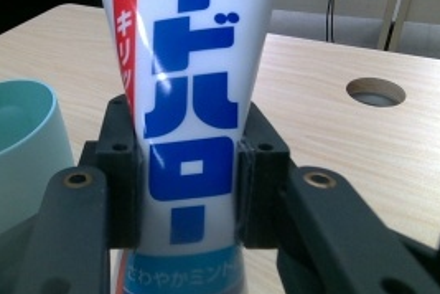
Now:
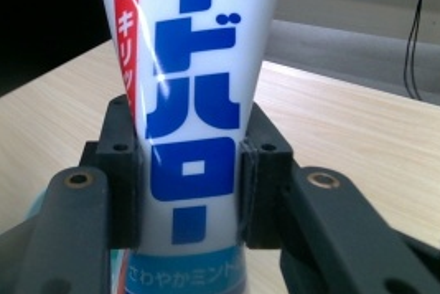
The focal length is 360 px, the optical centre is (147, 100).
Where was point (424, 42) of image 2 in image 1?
[340, 14]
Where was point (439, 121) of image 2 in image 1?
[321, 52]
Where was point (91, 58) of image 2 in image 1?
[19, 32]
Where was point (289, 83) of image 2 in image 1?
hidden
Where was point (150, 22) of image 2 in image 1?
moved
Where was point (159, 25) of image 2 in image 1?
moved
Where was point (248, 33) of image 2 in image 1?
moved
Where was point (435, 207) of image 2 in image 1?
[310, 114]
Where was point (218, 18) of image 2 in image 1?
moved
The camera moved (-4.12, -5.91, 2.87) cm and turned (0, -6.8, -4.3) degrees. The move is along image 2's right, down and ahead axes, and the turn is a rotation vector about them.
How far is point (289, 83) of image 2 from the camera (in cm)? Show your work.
In image 1: hidden, so can't triangulate
Depth ~ 45.0 cm
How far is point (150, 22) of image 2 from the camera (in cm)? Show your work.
In image 1: it moved, so can't triangulate
Depth ~ 7.9 cm
